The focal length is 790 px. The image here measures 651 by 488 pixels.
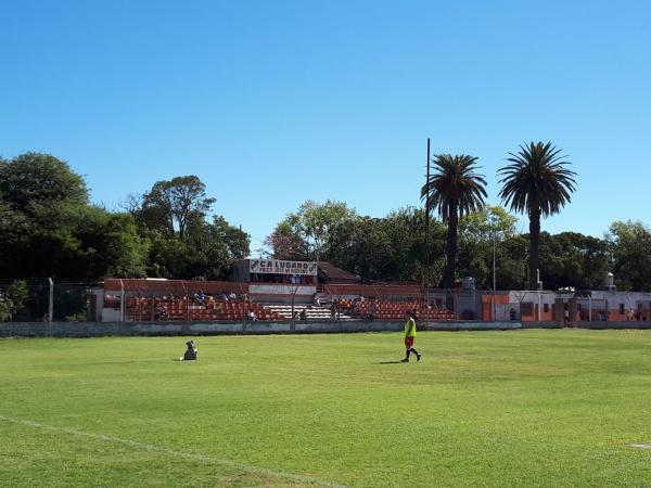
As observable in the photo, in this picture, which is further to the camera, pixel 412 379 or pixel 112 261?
pixel 112 261

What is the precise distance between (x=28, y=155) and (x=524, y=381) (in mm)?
53292

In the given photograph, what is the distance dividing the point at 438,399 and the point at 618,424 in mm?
4113

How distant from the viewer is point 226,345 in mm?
35844

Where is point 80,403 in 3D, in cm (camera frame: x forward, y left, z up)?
(1457, 452, -295)

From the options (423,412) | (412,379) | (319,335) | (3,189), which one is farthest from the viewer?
(3,189)

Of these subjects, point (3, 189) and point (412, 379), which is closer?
point (412, 379)

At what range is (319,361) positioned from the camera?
26.6 meters

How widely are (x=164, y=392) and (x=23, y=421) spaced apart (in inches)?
174

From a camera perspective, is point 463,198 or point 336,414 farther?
point 463,198

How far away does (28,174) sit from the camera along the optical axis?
6281 cm

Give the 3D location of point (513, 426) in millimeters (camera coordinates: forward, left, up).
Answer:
(12383, -2953, -2868)

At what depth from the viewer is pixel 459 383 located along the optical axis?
1961cm

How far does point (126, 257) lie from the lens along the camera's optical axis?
185 ft

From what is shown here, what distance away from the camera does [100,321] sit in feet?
140

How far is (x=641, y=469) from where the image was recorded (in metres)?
9.10

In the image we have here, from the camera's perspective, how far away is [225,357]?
27906 millimetres

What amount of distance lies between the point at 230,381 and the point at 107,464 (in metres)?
10.1

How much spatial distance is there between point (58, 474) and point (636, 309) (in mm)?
77894

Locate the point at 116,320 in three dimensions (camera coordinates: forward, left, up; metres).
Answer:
(44.16, 11.68, -4.28)

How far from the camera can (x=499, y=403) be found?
50.4 feet

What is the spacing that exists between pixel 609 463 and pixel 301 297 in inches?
2084

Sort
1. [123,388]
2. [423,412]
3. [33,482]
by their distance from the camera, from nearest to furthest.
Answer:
[33,482]
[423,412]
[123,388]
